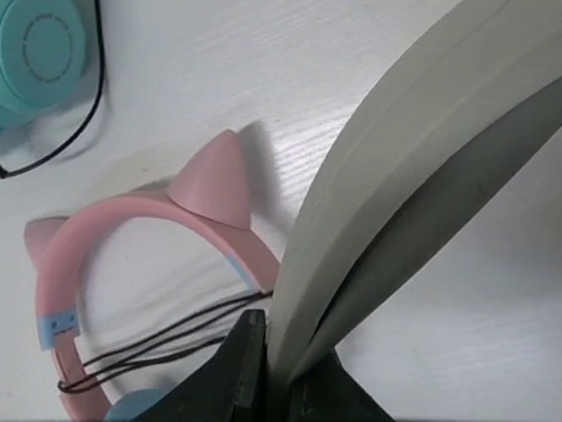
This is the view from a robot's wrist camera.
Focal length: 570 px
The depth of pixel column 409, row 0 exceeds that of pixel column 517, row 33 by 7.7 in.
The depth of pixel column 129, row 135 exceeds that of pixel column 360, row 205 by 9.9 in.
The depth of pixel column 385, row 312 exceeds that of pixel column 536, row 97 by 8.8 in.
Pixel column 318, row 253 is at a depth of 3.7 in.
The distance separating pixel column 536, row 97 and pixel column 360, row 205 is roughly 1.3 in.
